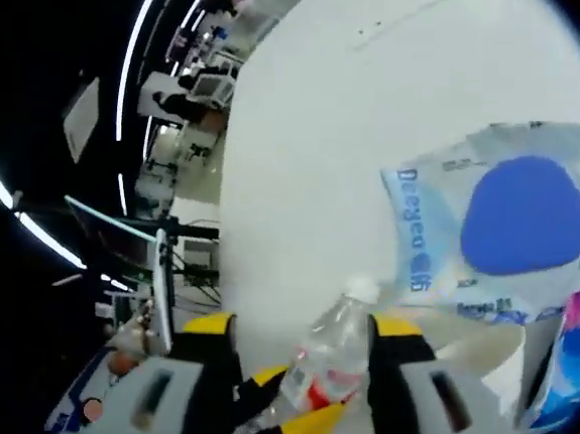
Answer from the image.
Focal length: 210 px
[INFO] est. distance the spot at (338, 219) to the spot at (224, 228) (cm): 33.7
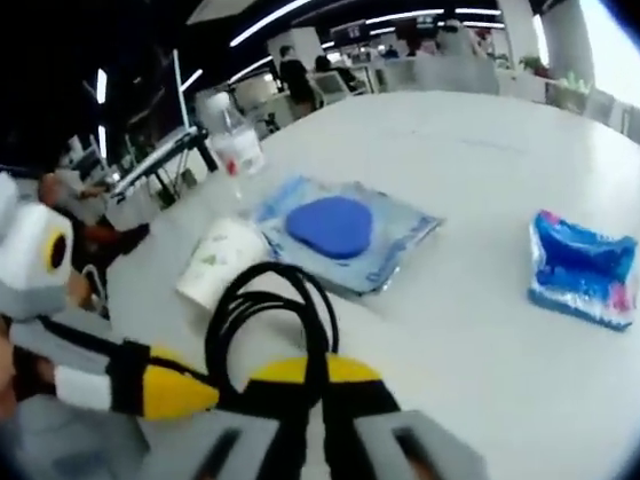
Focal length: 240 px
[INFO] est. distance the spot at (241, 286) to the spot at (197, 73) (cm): 612.3
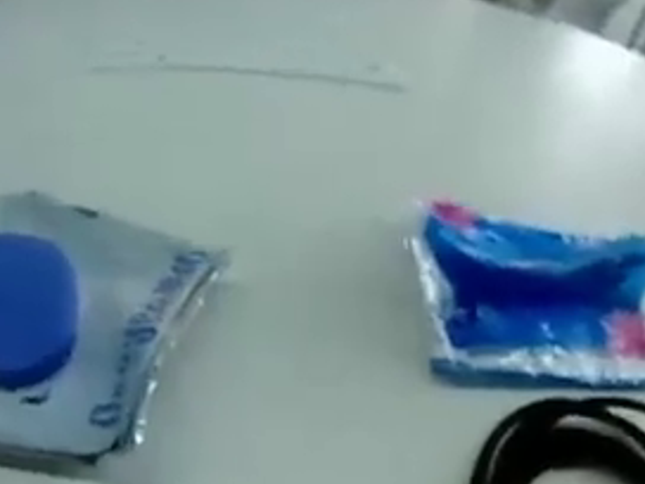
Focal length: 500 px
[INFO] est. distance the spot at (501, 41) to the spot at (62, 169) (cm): 59.1
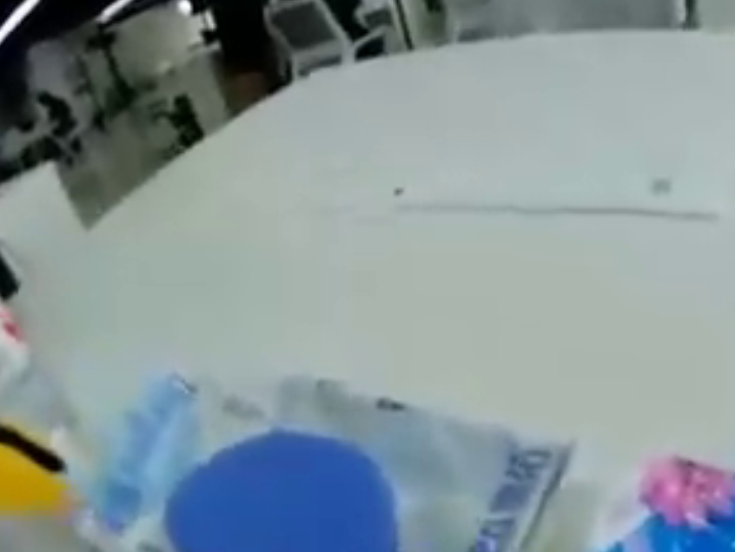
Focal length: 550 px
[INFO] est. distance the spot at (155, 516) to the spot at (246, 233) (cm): 28.8
